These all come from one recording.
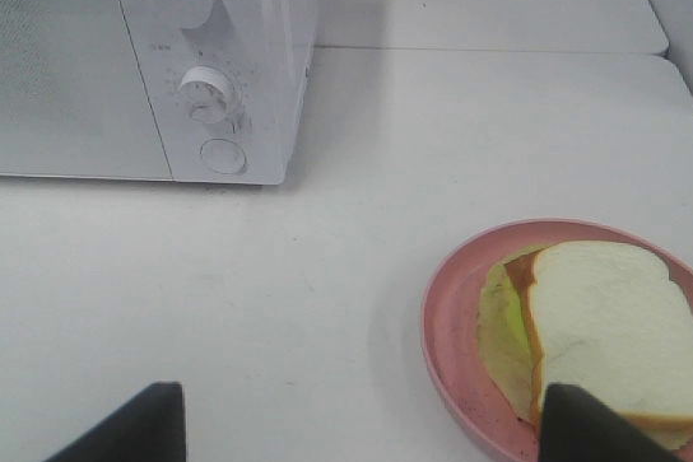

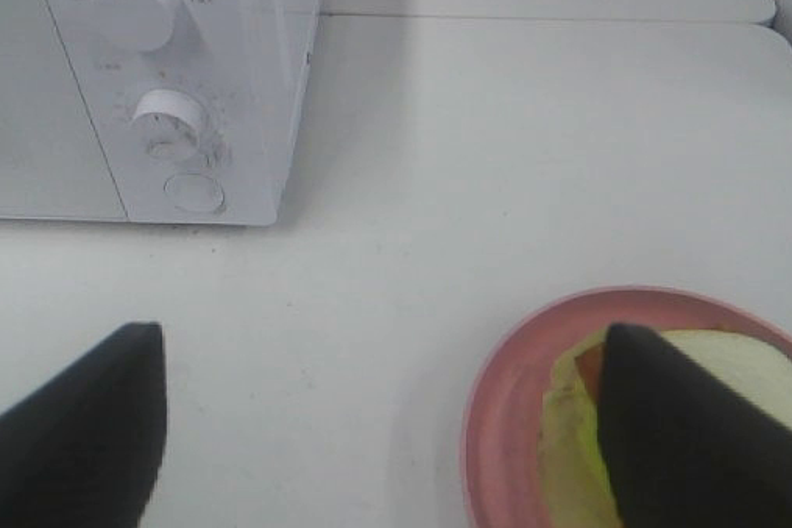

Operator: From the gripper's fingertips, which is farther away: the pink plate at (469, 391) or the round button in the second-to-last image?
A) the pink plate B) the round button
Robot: B)
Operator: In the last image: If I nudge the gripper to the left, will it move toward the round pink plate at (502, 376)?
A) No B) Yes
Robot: A)
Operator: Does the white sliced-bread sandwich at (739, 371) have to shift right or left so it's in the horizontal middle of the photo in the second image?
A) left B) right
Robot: A)
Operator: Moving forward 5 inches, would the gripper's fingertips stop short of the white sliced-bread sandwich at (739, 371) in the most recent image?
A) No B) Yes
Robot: B)
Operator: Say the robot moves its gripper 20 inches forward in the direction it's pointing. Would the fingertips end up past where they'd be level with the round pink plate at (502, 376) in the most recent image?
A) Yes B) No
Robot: A)
